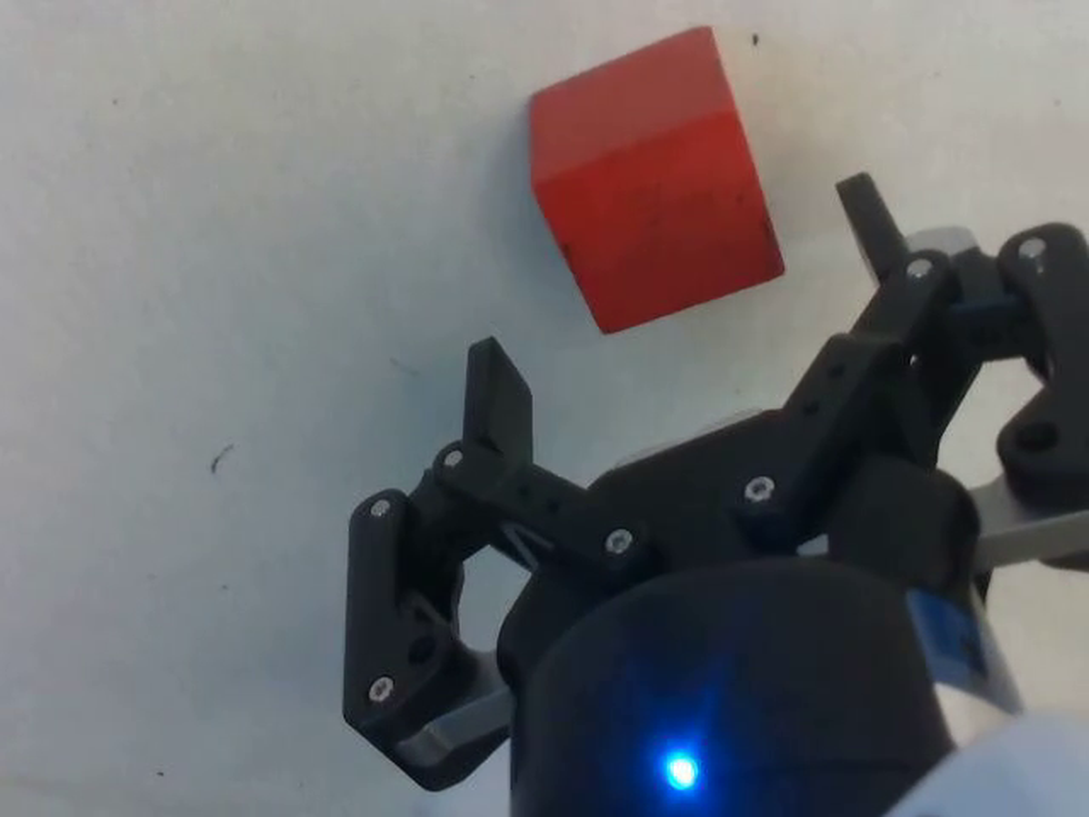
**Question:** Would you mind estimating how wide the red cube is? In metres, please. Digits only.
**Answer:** 0.050

